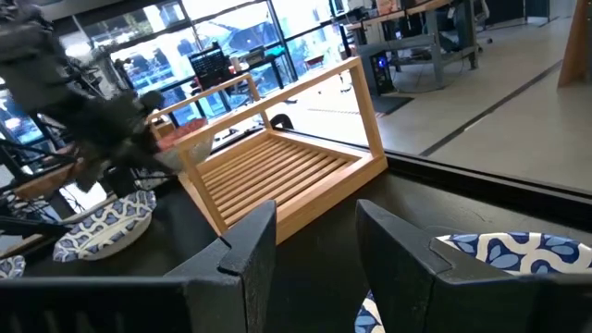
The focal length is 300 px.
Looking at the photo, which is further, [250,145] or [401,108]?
[401,108]

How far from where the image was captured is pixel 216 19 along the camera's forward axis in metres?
4.120

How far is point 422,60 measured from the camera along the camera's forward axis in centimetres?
388.4

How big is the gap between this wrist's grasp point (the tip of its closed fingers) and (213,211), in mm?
257

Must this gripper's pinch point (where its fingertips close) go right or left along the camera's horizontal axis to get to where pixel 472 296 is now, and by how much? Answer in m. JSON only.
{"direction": "right", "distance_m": 0.018}

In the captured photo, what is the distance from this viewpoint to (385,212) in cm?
9.4

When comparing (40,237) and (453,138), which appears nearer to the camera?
(40,237)

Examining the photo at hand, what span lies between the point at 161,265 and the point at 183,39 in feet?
14.061

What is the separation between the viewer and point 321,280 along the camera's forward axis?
314mm

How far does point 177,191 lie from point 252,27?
13.548 feet

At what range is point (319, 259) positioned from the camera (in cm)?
34.3

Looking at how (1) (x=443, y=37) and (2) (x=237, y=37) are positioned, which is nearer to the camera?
(1) (x=443, y=37)

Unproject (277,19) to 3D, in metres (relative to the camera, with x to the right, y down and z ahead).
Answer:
(-0.284, -2.099, 4.318)

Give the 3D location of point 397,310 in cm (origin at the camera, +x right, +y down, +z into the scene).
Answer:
(2.5, 3.6, 7.6)

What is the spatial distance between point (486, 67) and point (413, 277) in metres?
4.114

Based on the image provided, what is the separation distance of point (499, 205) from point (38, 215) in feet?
2.647

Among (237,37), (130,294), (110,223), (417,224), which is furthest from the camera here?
(237,37)

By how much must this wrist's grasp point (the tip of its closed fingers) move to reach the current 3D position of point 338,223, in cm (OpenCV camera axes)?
(4.1, 5.5, 28.2)

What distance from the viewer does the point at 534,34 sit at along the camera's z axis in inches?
149.91

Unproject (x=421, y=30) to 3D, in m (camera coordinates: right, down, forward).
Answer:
(1.498, -1.654, 3.644)

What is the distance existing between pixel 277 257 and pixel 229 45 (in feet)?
14.298

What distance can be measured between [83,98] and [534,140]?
236.6 centimetres

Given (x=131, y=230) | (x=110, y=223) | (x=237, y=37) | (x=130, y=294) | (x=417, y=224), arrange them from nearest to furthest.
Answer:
(x=130, y=294) → (x=417, y=224) → (x=131, y=230) → (x=110, y=223) → (x=237, y=37)

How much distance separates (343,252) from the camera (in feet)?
1.114

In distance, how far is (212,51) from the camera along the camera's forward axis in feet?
13.060

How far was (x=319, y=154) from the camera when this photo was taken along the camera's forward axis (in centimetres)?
60.5

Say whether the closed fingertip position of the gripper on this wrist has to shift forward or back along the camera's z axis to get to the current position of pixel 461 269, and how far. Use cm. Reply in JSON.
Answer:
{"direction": "back", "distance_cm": 4.8}
